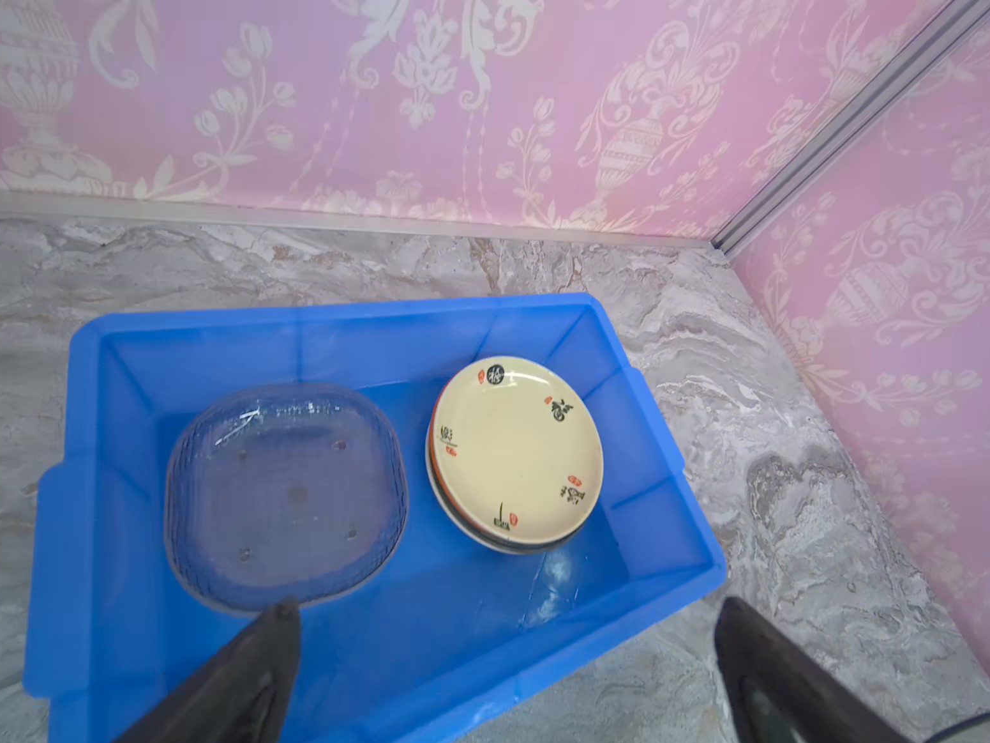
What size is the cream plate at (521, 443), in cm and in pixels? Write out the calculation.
Real size ≈ 15.7 cm
Edges: (515, 357), (515, 554)
Size in pixels = 554 − 357 = 197 px
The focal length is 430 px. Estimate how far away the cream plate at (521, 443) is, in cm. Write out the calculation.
Depth = focal length × real size / size in pixels = 430 × 15.7 / 197 = 34.3 cm
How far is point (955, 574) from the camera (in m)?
0.569
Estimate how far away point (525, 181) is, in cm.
52.4
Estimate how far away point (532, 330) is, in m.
0.395
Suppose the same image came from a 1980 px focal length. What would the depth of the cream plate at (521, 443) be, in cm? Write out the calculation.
Depth = focal length × real size / size in pixels = 1980 × 15.7 / 197 = 157.8 cm
